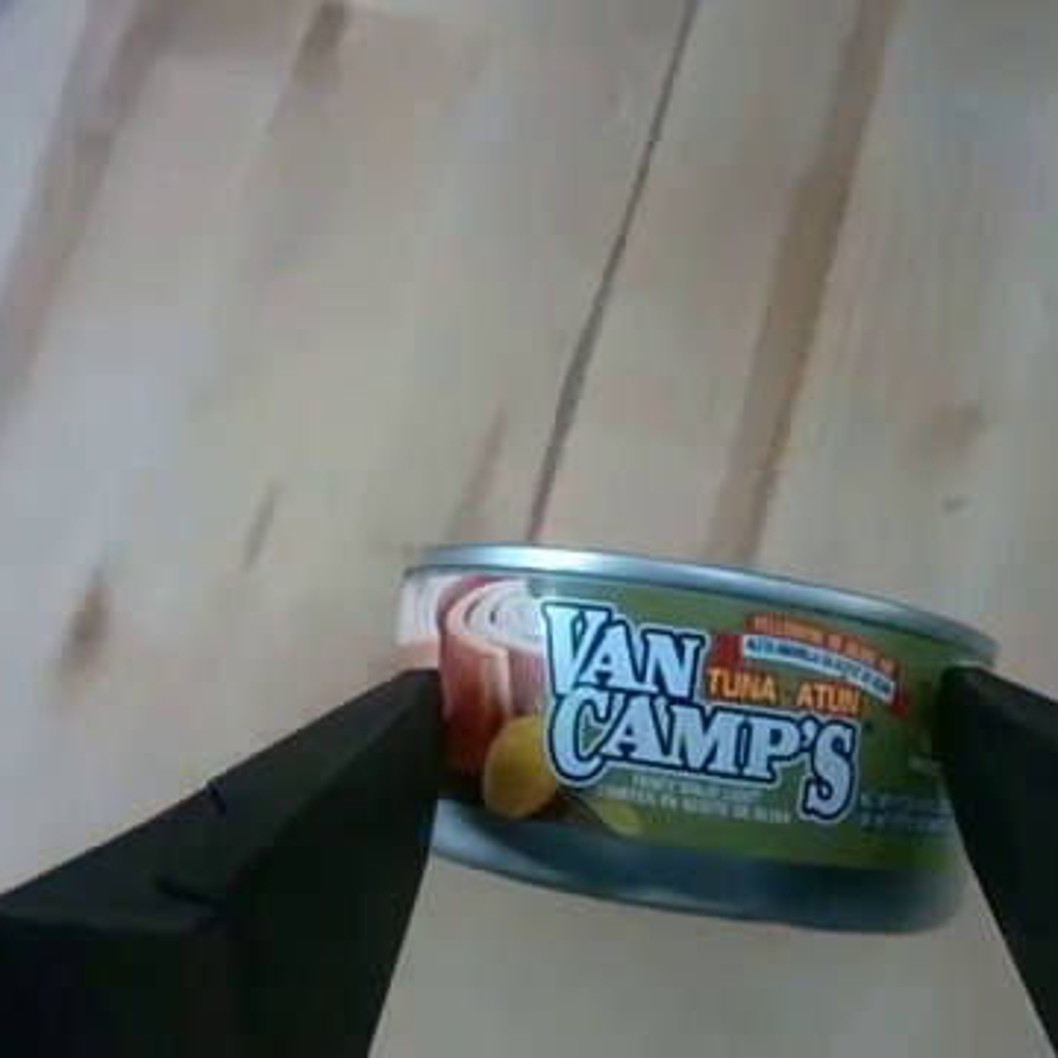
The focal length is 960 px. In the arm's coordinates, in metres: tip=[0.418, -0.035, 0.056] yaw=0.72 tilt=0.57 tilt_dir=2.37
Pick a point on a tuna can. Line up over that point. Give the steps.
Tuna can: pixel (692, 736)
Where the gripper would land: (699, 704)
Gap right in the image ≈ -0.001 m
Gap up in the image ≈ -0.004 m
Image right, in the arm's axes = (cos(yaw), sin(yaw)) = (cos(0.72), sin(0.72)) = (0.752, 0.659)
Image up, in the arm's axes = (-sin(yaw), cos(yaw)) = (-0.659, 0.752)
Move = gap right · image right + gap up · image up = -0.001 · (0.752, 0.659) + (-0.004) · (-0.659, 0.752) = (0.002, -0.004) m
Target = tip + move = (0.418, -0.035) + (0.002, -0.004) = (0.420, -0.039) m
Distance to move = √(0.002² + (-0.004)²) = 0.004 m
Lined up to begin with (within 0.02 m)? 0.004 < 0.02, so yes
